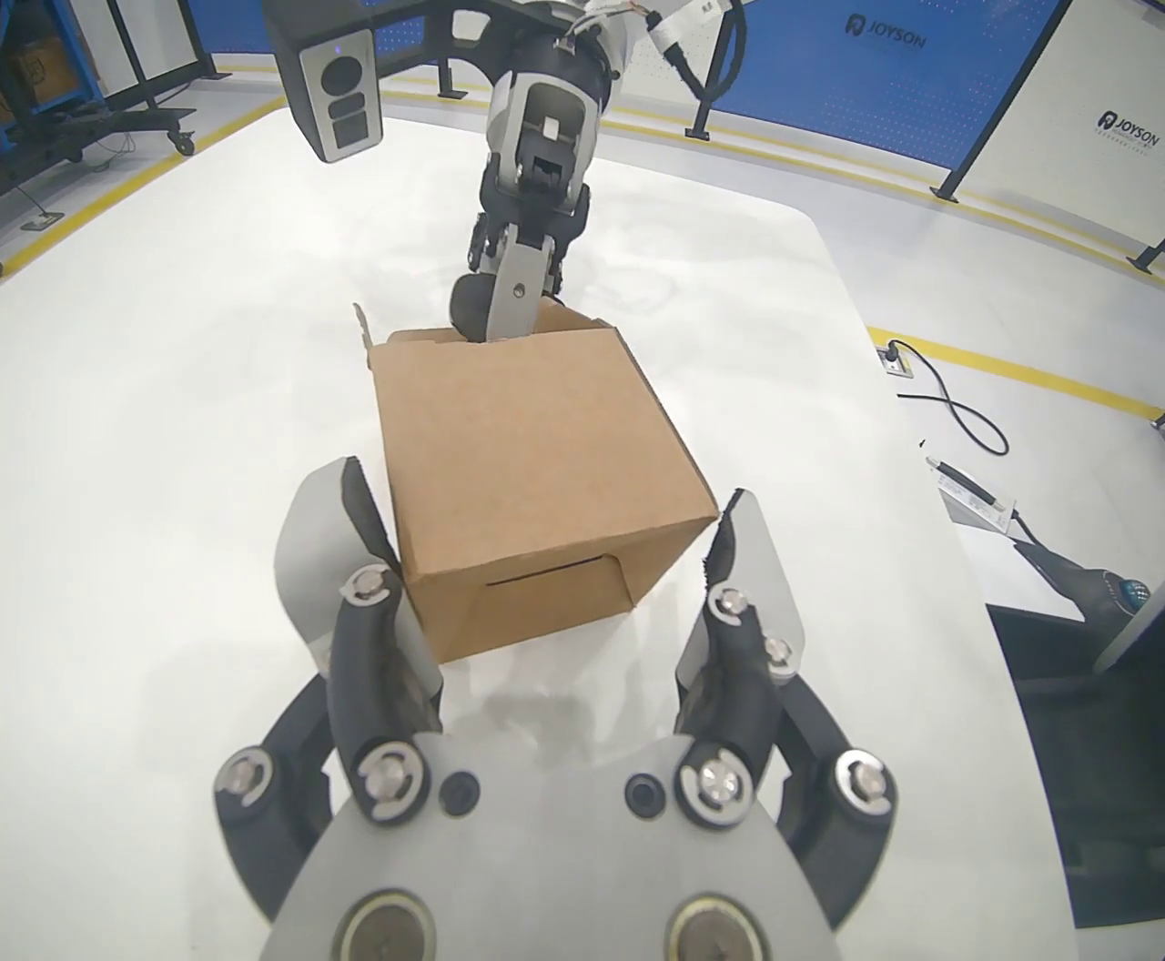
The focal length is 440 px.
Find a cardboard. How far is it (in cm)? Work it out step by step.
Location: (543, 485)
Endpoints: (393, 504), (672, 427)
Apparent size = √((672 − 393)² + (504 − 427)²) = 289 px
Actual size ≈ 7.3 cm
Distance from the camera = focal length × actual size ÷ apparent size = 440 × 7.3 ÷ 289 = 11.1 cm
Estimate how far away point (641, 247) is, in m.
0.360
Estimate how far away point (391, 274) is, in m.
0.291
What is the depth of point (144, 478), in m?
0.183
